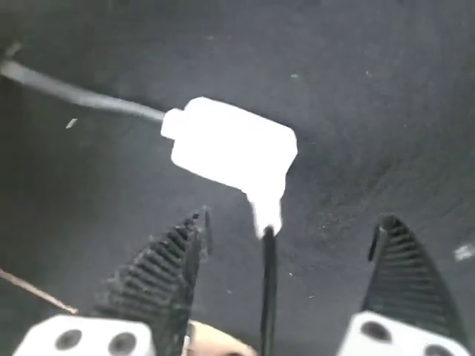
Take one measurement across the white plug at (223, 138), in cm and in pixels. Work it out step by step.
True size: about 6.3 cm
Edge pixels: (186, 105), (284, 191)
Size in the image = sqrt((284 - 186)^2 + (191 - 105)^2) = 130 px
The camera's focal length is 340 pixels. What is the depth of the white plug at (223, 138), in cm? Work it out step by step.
Depth = focal length * true size / size in the image = 340 * 6.3 / 130 = 16.5 cm
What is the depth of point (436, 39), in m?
0.14
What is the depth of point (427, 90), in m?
0.14
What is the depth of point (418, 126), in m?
0.15
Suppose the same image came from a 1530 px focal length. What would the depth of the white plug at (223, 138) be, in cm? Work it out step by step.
Depth = focal length * true size / size in the image = 1530 * 6.3 / 130 = 74.1 cm
